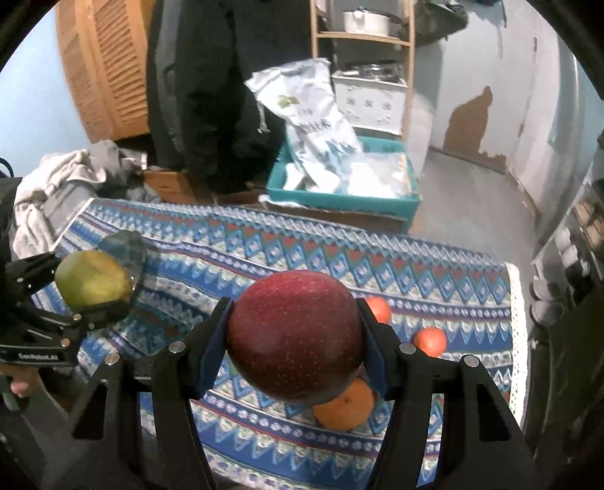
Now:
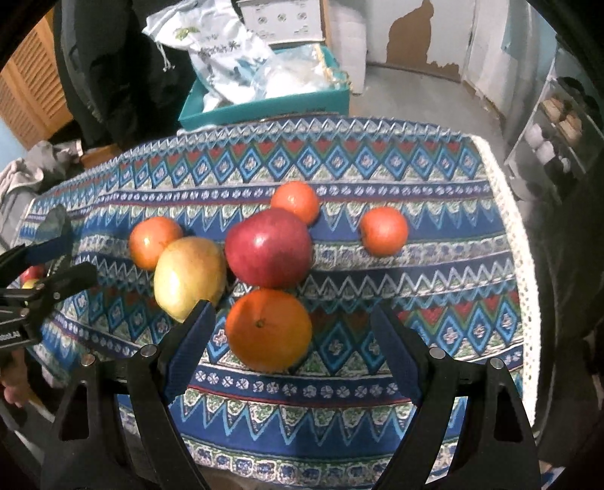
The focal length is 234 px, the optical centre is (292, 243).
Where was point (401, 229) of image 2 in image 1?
[442, 346]
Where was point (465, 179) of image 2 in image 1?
[493, 304]
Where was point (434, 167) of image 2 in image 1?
[474, 293]
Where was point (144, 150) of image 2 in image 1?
[237, 215]
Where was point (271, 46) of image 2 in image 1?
[355, 130]
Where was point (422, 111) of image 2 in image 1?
[467, 203]
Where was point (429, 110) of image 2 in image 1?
[474, 203]
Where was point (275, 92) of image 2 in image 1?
[356, 185]
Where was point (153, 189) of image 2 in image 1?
[246, 259]
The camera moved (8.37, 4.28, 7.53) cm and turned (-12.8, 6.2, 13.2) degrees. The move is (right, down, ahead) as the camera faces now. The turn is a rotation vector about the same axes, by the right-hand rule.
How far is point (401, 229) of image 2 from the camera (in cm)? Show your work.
Match in image 1: (442, 346)
Lens distortion: too large to triangulate
Depth by eye ≈ 18.5 cm
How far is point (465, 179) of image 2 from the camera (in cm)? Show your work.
Match in image 1: (493, 304)
Lens distortion: too large to triangulate
Depth by eye ≈ 22.3 cm
